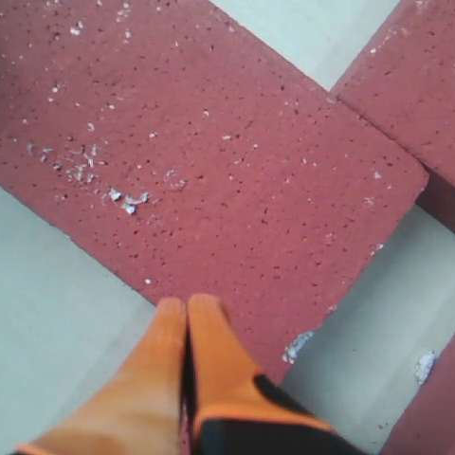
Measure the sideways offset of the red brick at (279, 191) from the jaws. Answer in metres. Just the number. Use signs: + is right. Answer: +0.039
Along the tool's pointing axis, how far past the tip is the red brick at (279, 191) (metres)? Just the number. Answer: 0.090
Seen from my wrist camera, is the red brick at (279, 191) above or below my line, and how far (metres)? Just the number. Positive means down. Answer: -0.008
